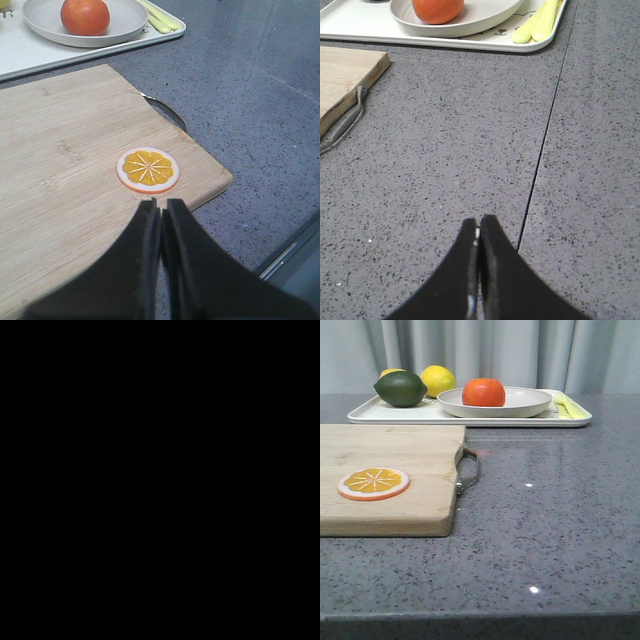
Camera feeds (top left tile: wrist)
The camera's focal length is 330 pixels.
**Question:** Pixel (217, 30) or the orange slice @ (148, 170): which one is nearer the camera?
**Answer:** the orange slice @ (148, 170)

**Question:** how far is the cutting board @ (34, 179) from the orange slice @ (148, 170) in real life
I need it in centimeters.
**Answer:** 10.0 cm

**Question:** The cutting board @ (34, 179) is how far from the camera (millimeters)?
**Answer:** 289 mm

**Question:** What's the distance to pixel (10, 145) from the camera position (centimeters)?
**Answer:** 31.4 cm

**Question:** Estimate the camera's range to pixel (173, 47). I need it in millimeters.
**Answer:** 519 mm

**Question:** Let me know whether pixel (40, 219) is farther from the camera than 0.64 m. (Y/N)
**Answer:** N

